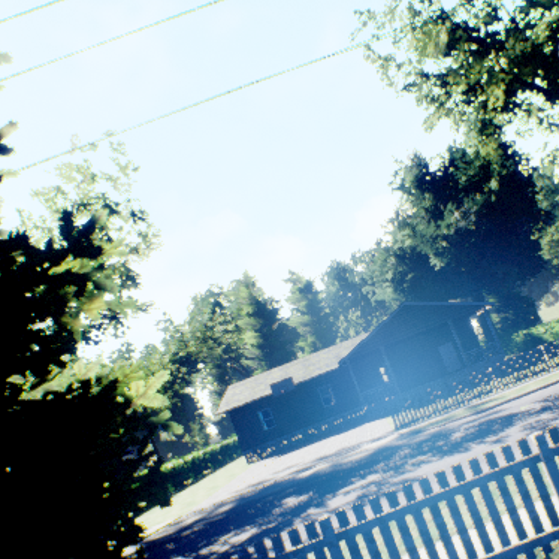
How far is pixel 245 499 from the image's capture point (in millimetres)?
17626

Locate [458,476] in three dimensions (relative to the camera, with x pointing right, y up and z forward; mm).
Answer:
(1945, -2147, 4772)

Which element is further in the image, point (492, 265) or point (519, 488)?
point (492, 265)

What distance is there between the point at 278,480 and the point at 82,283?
16.9m

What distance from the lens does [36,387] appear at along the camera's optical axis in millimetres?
7081

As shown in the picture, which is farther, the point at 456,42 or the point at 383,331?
the point at 383,331

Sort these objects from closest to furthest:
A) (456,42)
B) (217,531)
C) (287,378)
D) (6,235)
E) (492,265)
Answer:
(6,235) < (217,531) < (456,42) < (287,378) < (492,265)

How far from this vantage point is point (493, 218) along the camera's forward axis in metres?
43.4

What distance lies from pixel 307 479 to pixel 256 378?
983 inches

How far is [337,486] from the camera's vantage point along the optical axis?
43.3 feet

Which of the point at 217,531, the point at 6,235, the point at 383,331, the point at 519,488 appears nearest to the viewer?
the point at 519,488

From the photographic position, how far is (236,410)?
37.3m

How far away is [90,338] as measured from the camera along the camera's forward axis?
26773mm

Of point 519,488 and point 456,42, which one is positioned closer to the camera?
point 519,488

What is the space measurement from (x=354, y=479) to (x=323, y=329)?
6185cm

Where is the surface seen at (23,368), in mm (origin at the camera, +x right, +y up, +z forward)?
(-2430, -901, 5006)

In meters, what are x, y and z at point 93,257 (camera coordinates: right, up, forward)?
(-1.80, 0.17, 5.17)

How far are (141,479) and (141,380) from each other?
1227 mm

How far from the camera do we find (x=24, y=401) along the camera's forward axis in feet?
20.1

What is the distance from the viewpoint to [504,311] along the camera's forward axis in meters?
55.6

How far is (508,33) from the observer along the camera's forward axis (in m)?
21.8

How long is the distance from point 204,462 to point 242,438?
1347cm

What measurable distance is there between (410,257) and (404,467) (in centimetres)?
4076
